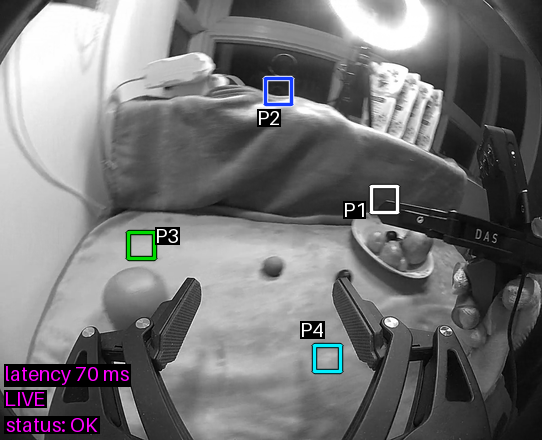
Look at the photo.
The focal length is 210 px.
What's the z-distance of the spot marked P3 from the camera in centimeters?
26.7 cm
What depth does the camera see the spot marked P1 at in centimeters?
38.4 cm
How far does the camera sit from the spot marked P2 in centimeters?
92.4 cm
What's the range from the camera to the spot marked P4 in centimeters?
17.8 cm
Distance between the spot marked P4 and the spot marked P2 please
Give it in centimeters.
111.8 cm
